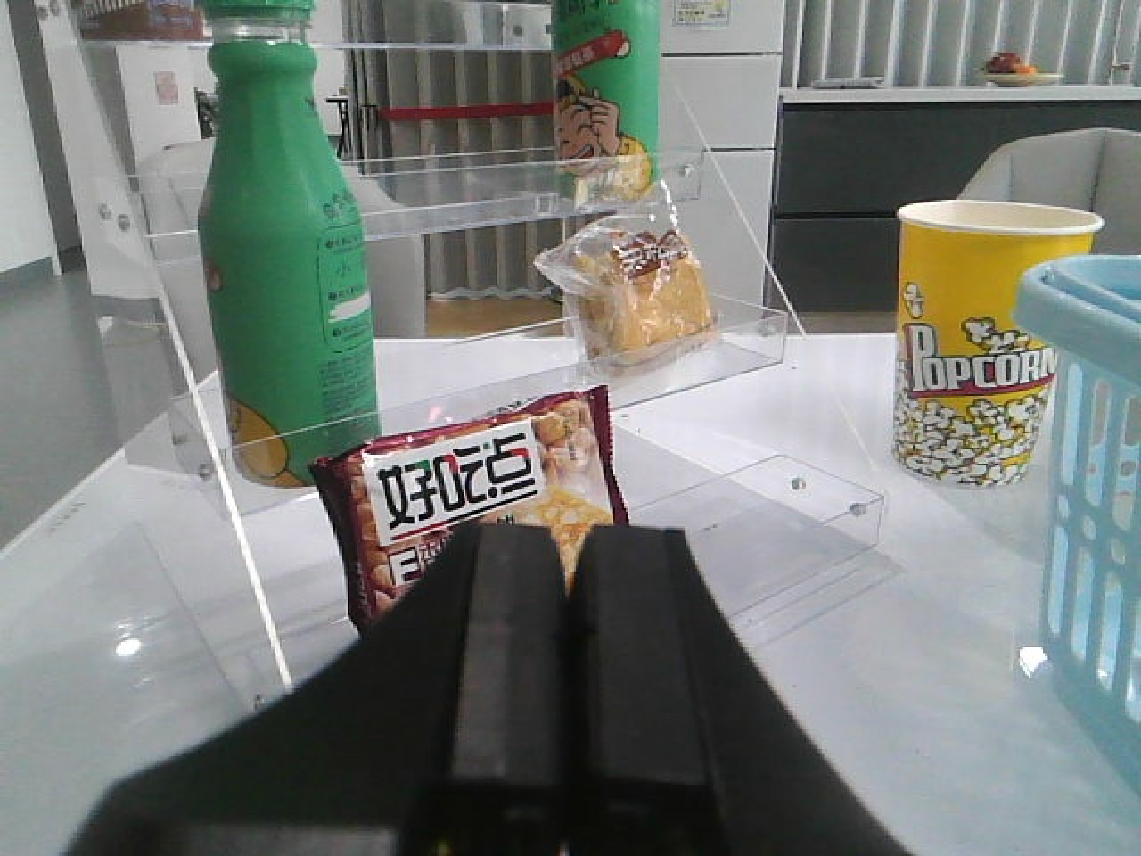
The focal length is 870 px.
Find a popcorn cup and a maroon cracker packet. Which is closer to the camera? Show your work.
Popcorn cup: pixel (985, 341), depth ≈ 54.6 cm
Maroon cracker packet: pixel (473, 502), depth ≈ 36.7 cm
Compare the depths: 36.7 < 54.6
Answer: maroon cracker packet
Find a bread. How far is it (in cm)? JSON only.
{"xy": [640, 295], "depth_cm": 48.0}
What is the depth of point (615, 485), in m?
0.42
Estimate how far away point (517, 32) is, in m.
0.56
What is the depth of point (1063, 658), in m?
0.39
